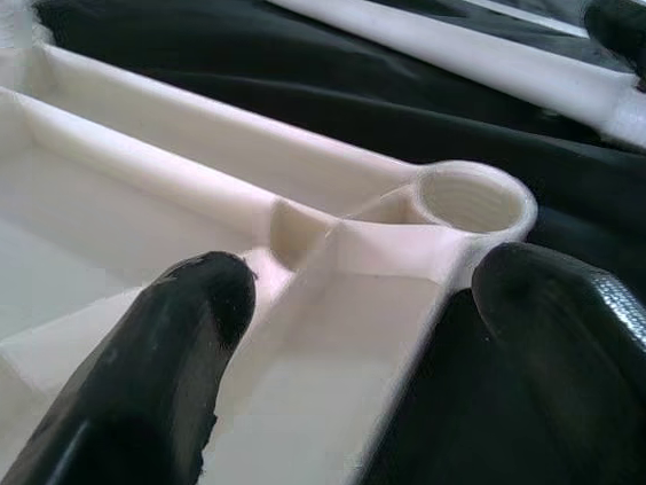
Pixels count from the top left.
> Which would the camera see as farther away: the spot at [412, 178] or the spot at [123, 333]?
the spot at [412, 178]
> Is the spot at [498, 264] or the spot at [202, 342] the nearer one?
the spot at [202, 342]
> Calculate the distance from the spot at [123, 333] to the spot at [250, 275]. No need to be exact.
~37 mm
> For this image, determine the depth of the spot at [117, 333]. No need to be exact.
~65 mm
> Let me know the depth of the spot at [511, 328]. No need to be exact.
~87 mm
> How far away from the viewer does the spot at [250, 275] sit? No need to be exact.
~99 mm
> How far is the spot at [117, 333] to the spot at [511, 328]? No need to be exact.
~68 mm
